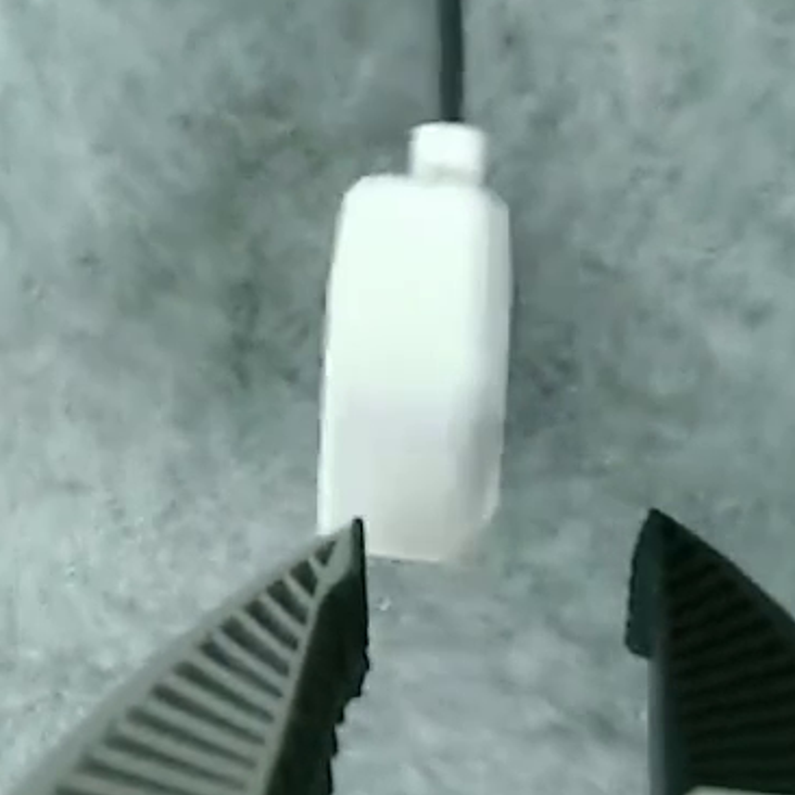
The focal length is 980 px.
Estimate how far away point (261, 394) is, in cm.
16.4
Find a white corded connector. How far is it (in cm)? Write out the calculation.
Position in the image: (415, 372)
Edges: (342, 206), (509, 217)
Size in pixels = sqrt((509 - 342)^2 + (217 - 206)^2) = 167 px
Real size ≈ 2.5 cm
Distance = focal length * real size / size in pixels = 980 * 2.5 / 167 = 14.7 cm
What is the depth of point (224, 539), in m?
0.17
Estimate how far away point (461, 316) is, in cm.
14.1
